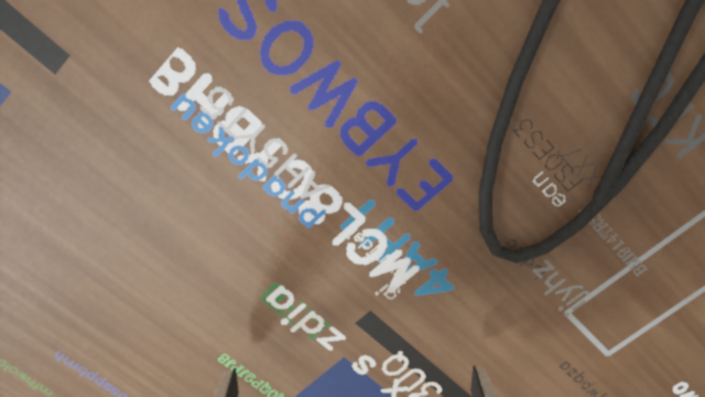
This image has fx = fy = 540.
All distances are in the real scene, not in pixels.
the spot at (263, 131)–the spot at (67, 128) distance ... 0.05 m
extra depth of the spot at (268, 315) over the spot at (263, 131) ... 0.02 m
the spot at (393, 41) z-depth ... 0.13 m
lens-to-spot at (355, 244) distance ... 0.15 m
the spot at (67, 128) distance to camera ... 0.13 m
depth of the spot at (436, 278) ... 0.15 m
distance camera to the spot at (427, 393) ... 0.17 m
